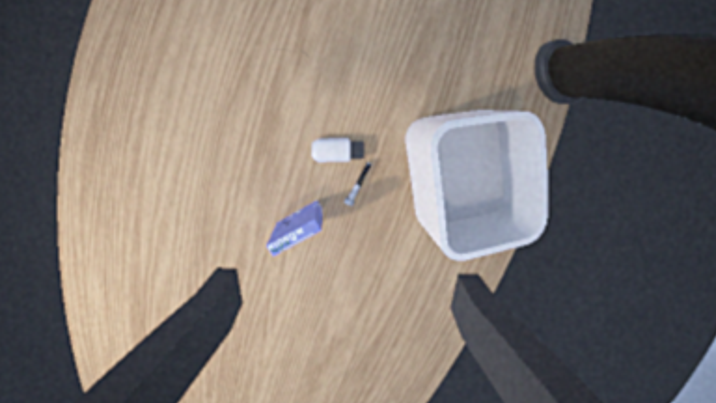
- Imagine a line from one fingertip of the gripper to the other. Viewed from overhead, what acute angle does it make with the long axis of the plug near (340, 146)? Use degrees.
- Roughly 2°
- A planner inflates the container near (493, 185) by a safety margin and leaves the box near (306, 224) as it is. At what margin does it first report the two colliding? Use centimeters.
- Roughly 11.1 cm
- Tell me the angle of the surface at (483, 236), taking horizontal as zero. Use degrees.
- Roughly 90°
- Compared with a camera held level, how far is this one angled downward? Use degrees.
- Roughly 74°
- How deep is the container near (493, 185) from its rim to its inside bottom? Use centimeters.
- Roughly 9.1 cm
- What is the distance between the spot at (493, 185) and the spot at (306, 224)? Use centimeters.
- Roughly 24.1 cm
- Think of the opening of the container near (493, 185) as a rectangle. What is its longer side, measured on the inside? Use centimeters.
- Roughly 12.6 cm
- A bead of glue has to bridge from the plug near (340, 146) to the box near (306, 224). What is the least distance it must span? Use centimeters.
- Roughly 4.7 cm
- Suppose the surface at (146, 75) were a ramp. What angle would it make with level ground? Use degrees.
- Roughly 0°
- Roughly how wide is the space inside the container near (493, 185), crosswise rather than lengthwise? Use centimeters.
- Roughly 11.3 cm
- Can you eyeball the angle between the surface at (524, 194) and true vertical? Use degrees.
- Roughly 0°
